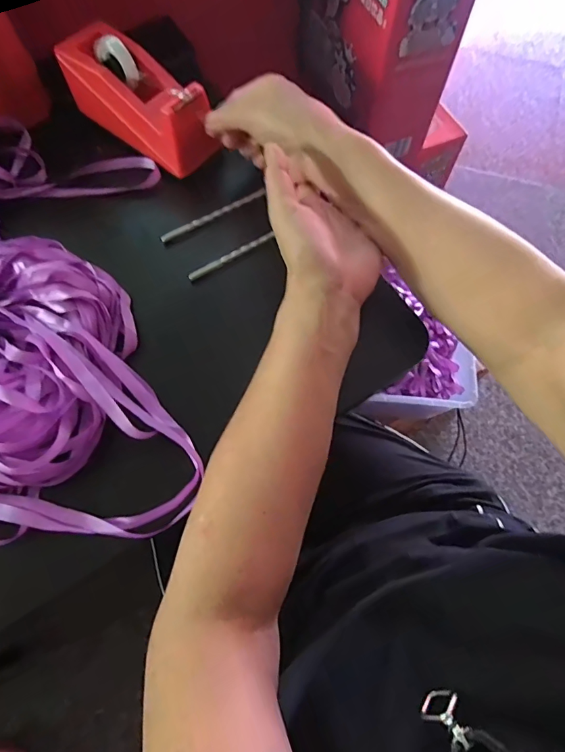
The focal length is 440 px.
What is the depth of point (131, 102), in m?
0.379
